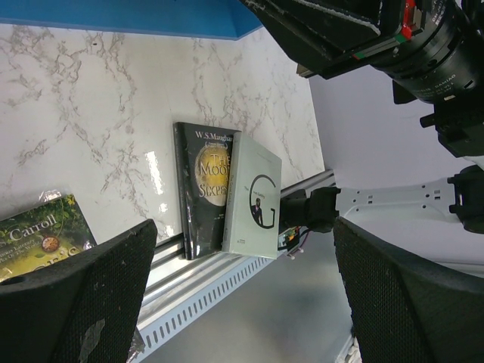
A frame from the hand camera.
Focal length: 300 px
- Looking from the bottom of the picture upward, is the black book located at column 202, row 147 seen later than the grey book located at column 251, row 231?
- yes
- If a gradient fades the image to black at its top edge, which of the grey book located at column 251, row 231 or the black book located at column 202, row 147 would be dimmed more?
- the black book
